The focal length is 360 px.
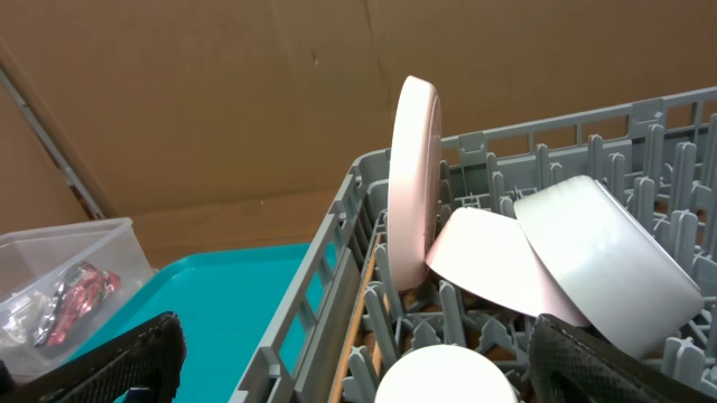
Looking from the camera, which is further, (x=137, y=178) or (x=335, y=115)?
(x=137, y=178)

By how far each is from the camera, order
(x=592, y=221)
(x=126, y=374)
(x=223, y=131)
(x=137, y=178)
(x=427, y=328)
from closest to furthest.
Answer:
(x=126, y=374)
(x=592, y=221)
(x=427, y=328)
(x=223, y=131)
(x=137, y=178)

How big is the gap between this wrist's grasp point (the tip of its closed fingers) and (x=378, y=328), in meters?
0.180

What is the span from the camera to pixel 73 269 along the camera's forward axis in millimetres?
416

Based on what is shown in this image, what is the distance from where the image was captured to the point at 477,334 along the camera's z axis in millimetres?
289

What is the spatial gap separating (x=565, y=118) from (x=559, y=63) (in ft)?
0.408

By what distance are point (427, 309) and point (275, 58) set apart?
46.9 cm

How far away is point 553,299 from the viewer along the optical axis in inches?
8.10

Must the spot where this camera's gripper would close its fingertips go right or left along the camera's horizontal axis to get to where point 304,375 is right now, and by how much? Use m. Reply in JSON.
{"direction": "left", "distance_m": 0.035}

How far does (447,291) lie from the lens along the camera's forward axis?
0.234m

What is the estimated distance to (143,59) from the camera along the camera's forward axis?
0.672 metres

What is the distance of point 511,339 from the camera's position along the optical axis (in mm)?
275

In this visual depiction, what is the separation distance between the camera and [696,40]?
17.46 inches

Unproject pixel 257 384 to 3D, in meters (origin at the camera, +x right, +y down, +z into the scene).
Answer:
(-0.056, 0.106, 0.207)

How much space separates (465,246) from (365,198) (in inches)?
9.49

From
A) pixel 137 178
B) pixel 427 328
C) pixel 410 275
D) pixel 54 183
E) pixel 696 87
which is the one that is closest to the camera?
pixel 410 275

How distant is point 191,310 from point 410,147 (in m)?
0.363

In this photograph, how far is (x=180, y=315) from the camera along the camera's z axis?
0.445 metres

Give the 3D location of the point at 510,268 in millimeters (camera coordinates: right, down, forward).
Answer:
(94, 41, 219)

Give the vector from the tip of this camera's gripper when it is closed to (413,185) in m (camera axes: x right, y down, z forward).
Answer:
(0.038, -0.044, 0.142)

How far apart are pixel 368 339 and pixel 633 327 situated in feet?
0.672

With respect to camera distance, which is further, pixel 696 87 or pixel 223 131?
pixel 223 131

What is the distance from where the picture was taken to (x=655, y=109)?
1.297 ft

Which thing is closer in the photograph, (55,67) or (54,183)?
(55,67)

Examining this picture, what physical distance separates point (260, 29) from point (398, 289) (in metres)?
0.495

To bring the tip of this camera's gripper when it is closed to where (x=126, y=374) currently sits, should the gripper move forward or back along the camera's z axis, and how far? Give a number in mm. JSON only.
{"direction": "back", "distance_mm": 22}

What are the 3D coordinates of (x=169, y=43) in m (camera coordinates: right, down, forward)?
(-0.329, -0.279, 0.639)
